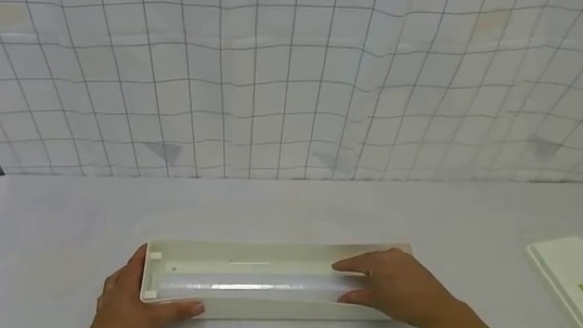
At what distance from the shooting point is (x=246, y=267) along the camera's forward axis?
2.331ft

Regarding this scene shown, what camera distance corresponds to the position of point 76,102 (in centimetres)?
67.3

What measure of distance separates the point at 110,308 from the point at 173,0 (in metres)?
0.396

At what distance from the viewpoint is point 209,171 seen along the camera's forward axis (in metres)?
0.820

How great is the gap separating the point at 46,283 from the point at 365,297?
42.3 centimetres

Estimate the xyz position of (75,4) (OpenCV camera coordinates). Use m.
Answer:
(-0.241, -0.196, 0.543)

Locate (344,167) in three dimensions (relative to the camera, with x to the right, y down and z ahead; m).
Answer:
(0.082, 0.004, 0.829)

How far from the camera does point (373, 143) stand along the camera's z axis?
31.02 inches

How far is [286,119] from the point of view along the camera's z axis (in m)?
0.729

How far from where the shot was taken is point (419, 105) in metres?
0.729

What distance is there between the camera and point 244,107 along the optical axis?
703 millimetres

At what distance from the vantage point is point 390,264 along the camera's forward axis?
62.6 cm

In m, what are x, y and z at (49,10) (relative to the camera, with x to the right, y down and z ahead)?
(-0.274, -0.190, 0.548)

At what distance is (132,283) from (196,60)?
1.017 feet

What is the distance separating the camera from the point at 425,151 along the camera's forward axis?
818mm
